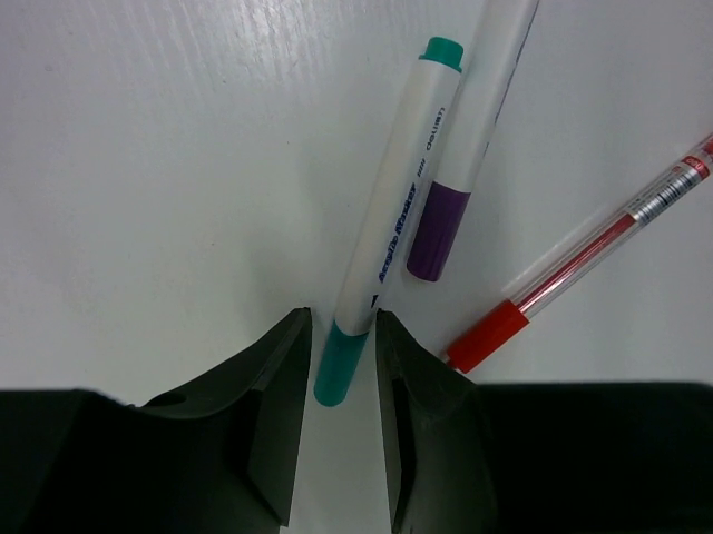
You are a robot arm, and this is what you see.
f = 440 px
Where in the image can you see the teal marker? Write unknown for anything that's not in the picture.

(396, 211)

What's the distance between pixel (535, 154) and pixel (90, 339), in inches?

Around 6.4 inches

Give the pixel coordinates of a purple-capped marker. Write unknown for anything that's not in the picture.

(474, 134)

